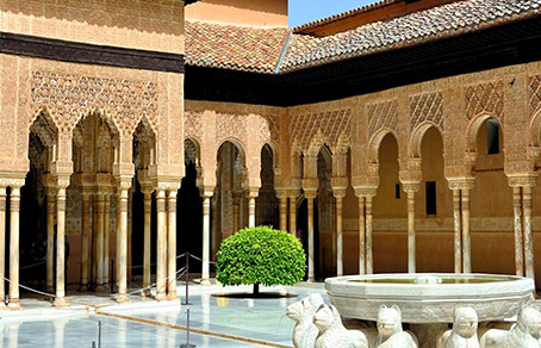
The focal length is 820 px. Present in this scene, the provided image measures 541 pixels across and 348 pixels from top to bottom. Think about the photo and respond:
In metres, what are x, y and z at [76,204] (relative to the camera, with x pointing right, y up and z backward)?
(-4.74, -0.74, -20.28)

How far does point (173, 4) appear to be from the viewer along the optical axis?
1649 centimetres

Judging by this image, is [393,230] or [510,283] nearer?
[510,283]

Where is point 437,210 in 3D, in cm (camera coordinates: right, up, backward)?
(432, -94, -2084)

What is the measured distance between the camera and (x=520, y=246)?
15.4 m

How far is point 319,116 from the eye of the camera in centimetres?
2060

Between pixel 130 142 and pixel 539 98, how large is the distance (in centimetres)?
778

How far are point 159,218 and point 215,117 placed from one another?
427 centimetres

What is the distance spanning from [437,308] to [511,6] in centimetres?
908

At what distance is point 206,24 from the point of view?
74.1ft

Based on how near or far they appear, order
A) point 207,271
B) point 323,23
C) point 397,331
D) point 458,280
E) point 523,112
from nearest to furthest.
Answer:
point 397,331 < point 458,280 < point 523,112 < point 207,271 < point 323,23

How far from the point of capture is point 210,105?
782 inches

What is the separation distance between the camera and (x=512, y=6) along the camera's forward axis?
48.2 feet

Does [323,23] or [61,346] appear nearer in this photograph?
[61,346]

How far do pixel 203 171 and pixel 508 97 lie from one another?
24.8ft

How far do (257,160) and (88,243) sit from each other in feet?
15.3

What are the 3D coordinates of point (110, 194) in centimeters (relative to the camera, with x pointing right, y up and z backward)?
(-364, -48, -1881)

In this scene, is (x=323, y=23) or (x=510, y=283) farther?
(x=323, y=23)

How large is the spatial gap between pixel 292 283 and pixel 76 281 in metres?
6.04

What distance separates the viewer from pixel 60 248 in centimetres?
1509

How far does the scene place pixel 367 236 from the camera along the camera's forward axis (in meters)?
19.5

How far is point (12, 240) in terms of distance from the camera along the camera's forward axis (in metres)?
14.6

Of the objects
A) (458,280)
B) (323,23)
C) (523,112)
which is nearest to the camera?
(458,280)
